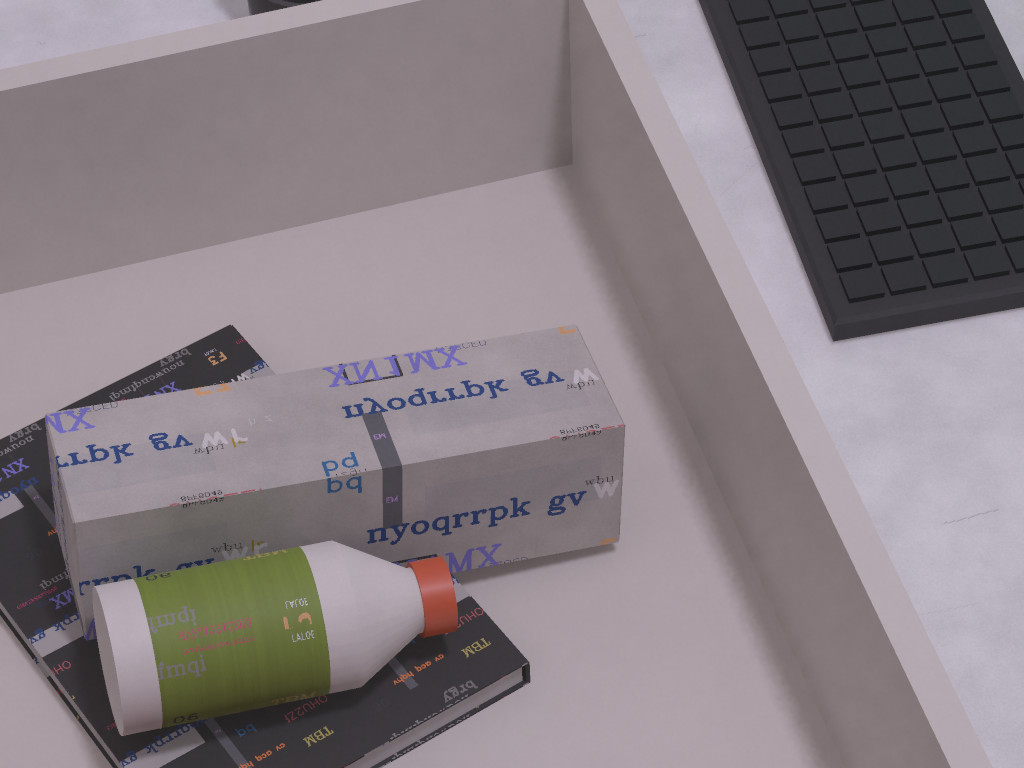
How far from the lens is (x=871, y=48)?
146.7 centimetres

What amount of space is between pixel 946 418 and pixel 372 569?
11.02 inches

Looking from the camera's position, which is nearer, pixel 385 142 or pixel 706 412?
pixel 706 412

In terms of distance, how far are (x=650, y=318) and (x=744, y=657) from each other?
0.593 feet

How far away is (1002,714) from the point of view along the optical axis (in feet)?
4.008

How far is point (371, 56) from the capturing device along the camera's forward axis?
1.355 meters

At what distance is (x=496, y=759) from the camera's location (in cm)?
121.1

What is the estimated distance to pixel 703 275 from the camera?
48.84 inches

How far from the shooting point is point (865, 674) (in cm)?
114.0

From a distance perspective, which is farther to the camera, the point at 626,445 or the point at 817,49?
the point at 817,49

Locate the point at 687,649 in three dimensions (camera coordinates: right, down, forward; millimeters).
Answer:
(70, 106, 1245)

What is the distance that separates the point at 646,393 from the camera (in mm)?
1339

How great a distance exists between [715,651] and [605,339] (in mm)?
178

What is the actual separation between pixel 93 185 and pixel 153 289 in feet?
0.191

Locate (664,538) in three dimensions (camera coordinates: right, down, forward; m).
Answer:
(0.063, 0.064, 1.284)

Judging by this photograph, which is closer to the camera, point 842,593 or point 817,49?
point 842,593

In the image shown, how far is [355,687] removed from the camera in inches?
47.26
